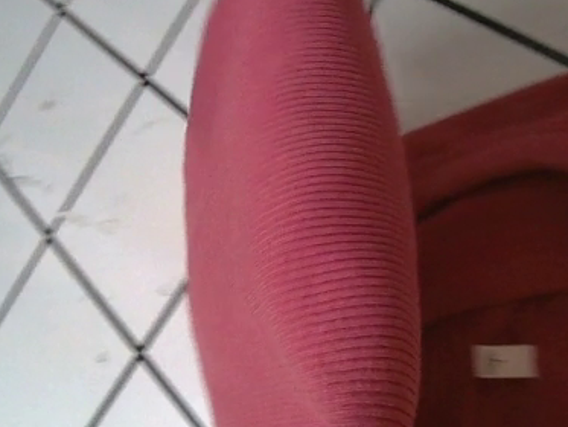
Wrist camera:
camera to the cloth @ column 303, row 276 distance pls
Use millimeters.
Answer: Around 90 millimeters.
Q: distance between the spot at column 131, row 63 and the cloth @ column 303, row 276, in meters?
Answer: Estimated: 0.277 meters.
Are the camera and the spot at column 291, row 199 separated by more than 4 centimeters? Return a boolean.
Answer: true
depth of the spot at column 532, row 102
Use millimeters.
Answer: Around 199 millimeters.
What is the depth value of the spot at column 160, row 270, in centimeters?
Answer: 29.0 centimeters.
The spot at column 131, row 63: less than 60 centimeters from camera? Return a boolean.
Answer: true
